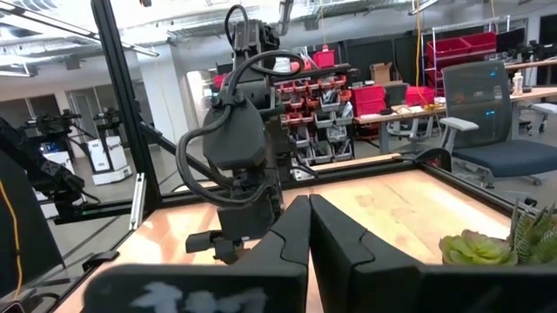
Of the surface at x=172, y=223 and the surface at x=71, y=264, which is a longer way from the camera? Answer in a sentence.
The surface at x=71, y=264 is further away.
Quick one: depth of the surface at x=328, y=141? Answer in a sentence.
It's 8.0 feet away.
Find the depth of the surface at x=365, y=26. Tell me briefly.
Somewhere near 15.3 feet.
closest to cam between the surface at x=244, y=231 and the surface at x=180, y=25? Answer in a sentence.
The surface at x=244, y=231 is closer.
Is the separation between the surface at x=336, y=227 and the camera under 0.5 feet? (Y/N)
Y
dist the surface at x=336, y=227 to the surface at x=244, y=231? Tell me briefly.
roughly 0.7 feet
